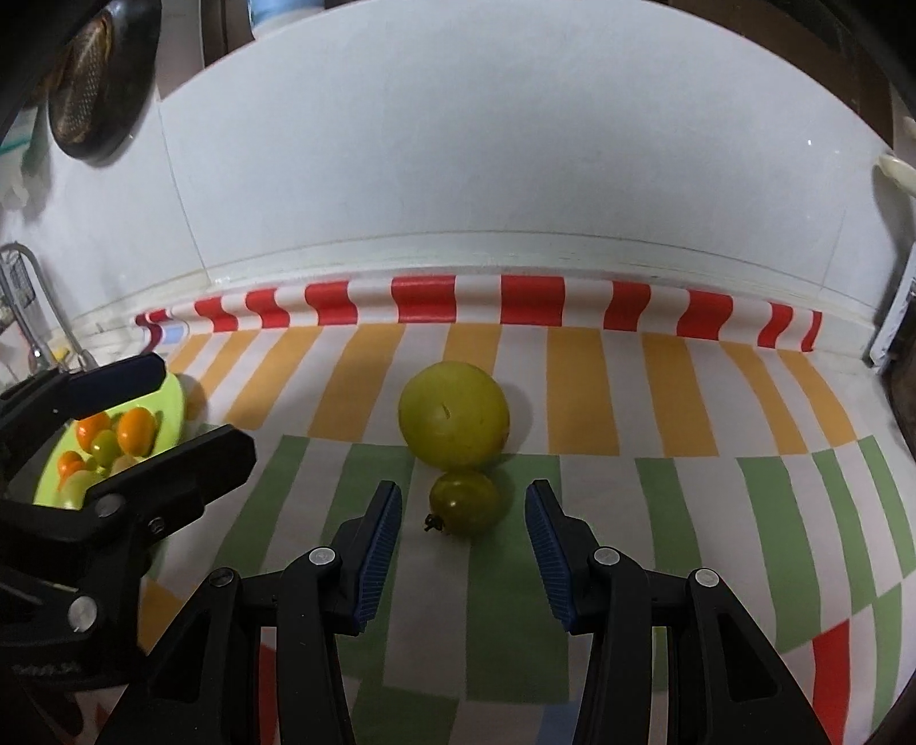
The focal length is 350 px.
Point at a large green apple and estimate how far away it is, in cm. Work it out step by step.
Position in the image: (453, 410)
Endpoints: (398, 416), (509, 416)
Span in the image = 509 − 398 = 111 px
True span ≈ 4.8 cm
Distance = focal length × true span ÷ span in the image = 350 × 4.8 ÷ 111 = 15.1 cm
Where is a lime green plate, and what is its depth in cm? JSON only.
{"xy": [166, 404], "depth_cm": 19.4}
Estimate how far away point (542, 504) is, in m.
0.101
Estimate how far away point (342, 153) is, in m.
0.190
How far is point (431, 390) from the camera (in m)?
0.149
